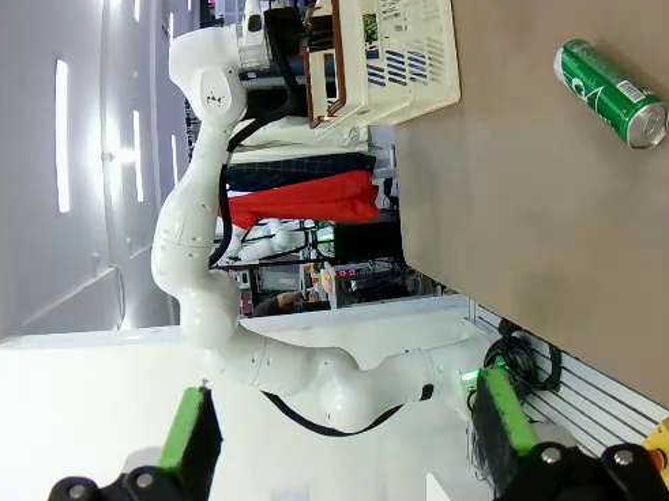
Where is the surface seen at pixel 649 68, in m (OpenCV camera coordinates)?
(0.287, -0.166, 0.363)

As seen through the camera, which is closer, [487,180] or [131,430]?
[487,180]

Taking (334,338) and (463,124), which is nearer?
(463,124)

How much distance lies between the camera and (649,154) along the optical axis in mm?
386

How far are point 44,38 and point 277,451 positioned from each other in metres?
2.893

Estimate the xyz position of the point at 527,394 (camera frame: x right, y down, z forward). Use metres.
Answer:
(0.381, 0.288, 0.896)

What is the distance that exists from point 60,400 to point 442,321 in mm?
1779

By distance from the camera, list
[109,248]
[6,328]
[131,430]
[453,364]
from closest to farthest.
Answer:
[453,364], [131,430], [6,328], [109,248]

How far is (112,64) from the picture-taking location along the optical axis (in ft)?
13.778

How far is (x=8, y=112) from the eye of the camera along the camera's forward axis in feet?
7.426

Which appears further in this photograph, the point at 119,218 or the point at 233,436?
the point at 119,218

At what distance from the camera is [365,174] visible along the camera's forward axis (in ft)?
6.781

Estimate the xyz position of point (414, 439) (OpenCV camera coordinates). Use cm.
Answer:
(35.2, 84.6, 207.0)

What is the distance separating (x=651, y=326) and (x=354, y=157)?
176.6 cm

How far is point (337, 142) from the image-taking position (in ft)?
6.614

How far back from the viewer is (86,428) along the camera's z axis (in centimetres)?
192.3

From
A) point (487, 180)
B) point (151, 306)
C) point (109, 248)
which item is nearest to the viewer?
point (487, 180)

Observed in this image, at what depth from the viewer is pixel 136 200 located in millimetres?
5143

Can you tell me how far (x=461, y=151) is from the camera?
0.802 metres

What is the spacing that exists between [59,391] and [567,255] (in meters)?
2.126

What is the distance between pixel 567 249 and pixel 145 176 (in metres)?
5.658

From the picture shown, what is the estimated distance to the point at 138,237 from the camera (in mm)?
5158

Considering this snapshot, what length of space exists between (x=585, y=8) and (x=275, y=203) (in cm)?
169.6
